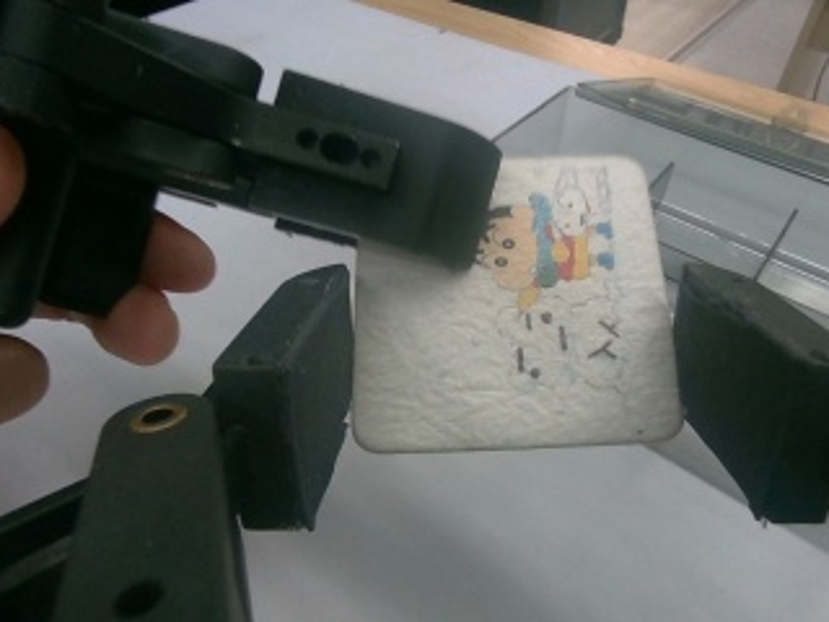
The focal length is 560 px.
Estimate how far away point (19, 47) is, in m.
0.065
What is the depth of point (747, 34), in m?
1.197
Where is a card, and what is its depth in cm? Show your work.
Pixel: (514, 351)
Edge pixels: (506, 159), (517, 446)
Size in the image = √((517 − 506)² + (446 − 159)²) = 287 px
True size ≈ 5.0 cm
Distance = focal length × true size / size in the image = 560 × 5.0 / 287 = 9.8 cm
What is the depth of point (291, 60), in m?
0.388
